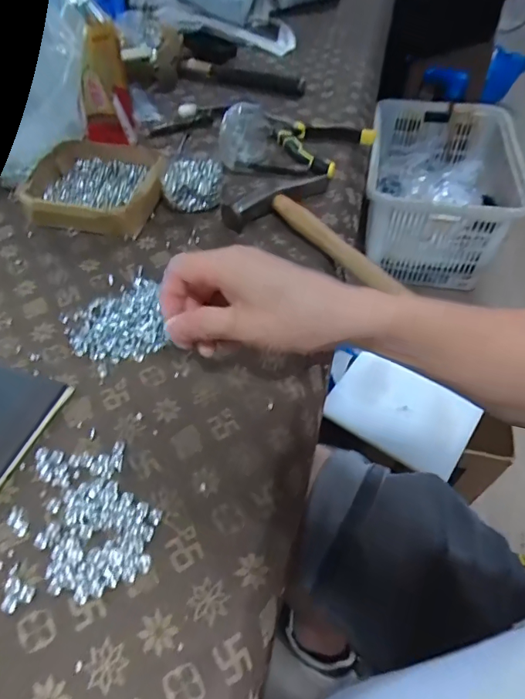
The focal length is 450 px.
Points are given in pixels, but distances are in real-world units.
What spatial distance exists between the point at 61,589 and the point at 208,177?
1.385 feet

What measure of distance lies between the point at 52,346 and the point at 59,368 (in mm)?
29

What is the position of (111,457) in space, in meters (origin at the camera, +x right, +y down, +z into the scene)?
(-0.111, 0.079, 0.334)

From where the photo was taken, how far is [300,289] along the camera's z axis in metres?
0.304

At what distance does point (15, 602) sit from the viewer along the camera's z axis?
0.277 meters

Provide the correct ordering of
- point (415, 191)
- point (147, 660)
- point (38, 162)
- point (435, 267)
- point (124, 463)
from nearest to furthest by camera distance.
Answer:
point (147, 660) → point (124, 463) → point (38, 162) → point (435, 267) → point (415, 191)

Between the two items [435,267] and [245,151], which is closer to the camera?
[245,151]

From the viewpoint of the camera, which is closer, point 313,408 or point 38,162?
point 313,408

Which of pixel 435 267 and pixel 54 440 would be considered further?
pixel 435 267

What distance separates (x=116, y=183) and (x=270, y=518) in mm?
432

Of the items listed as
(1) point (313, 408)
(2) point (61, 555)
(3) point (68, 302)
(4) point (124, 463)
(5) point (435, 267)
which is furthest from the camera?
(5) point (435, 267)

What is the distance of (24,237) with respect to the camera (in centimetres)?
49.3

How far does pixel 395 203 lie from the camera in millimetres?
1210

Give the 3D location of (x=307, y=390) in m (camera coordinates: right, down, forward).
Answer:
(0.038, 0.034, 0.379)

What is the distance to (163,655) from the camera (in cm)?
25.8

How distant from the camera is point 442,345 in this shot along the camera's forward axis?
0.307m

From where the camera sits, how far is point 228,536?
0.300m

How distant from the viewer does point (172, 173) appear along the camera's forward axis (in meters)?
0.513

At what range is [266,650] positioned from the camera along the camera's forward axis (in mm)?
276

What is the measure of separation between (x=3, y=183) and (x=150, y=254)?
0.226 metres

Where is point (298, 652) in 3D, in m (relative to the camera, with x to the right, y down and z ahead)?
(0.055, 0.461, 0.690)

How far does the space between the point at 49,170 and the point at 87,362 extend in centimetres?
28.2

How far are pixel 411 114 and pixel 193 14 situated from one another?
0.963 meters
